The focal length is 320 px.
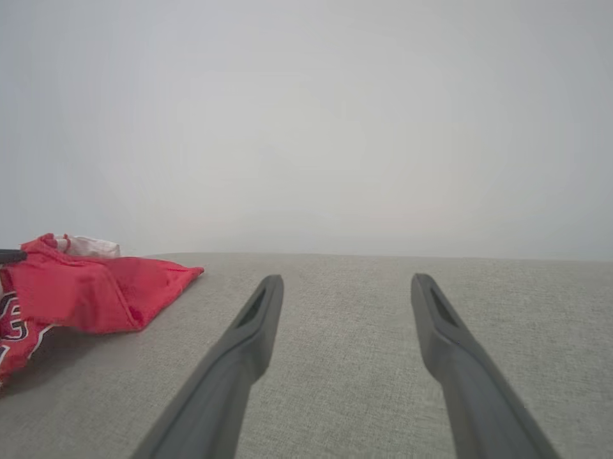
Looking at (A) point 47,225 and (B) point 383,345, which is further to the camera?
(A) point 47,225

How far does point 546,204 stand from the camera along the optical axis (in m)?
0.38

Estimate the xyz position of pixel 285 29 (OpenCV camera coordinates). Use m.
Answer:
(-0.029, -0.276, 0.433)

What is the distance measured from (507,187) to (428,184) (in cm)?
10.2

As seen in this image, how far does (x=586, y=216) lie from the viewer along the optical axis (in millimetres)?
362

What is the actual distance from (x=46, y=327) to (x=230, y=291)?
174mm

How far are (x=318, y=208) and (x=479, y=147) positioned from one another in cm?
26.1

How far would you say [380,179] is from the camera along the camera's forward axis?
46.5cm

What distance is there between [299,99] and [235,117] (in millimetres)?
123

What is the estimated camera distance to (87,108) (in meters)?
0.68

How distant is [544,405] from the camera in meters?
0.17

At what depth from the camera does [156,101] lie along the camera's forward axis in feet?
1.93

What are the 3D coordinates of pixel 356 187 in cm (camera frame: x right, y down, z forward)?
(7.8, -6.5, 48.9)

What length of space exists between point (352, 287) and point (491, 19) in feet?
1.11

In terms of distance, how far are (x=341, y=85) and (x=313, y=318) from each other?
316 mm

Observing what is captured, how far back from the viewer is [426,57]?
371 mm

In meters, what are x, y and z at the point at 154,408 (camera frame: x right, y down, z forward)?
(-0.116, 0.138, 0.251)

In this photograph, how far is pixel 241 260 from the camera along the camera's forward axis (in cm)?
46.4

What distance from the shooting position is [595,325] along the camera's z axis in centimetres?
20.9

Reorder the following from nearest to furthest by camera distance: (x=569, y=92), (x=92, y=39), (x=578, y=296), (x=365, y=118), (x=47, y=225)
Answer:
1. (x=578, y=296)
2. (x=569, y=92)
3. (x=365, y=118)
4. (x=92, y=39)
5. (x=47, y=225)

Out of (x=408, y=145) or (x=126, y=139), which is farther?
(x=126, y=139)

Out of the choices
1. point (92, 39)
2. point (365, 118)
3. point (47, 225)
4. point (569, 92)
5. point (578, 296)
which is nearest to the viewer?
point (578, 296)

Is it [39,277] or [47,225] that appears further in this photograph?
[47,225]
